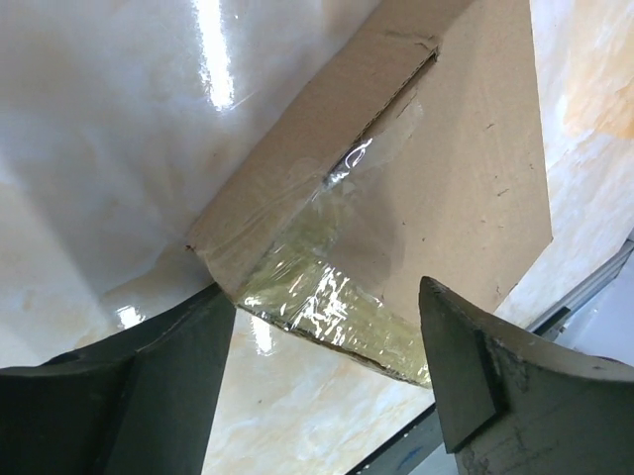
How far does pixel (x=150, y=75) lie from the point of view of this shot?
~0.099 m.
Which object lies further away from the lens, pixel (x=459, y=341) or pixel (x=440, y=252)?
Pixel (x=440, y=252).
How much distance separates the camera from pixel (x=480, y=197)?
~0.166 m.
which is deeper pixel (x=347, y=333) or pixel (x=479, y=242)
Pixel (x=479, y=242).
Report the depth value at pixel (x=401, y=400).
~0.346 m.
